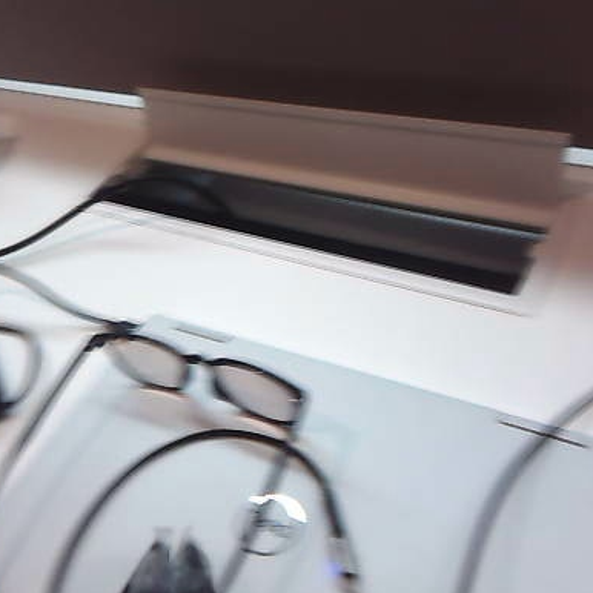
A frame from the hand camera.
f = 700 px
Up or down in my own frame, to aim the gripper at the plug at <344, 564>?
Go down.
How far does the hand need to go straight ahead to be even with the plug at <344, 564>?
14.8 centimeters or so.
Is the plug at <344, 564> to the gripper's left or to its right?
Looks like right.
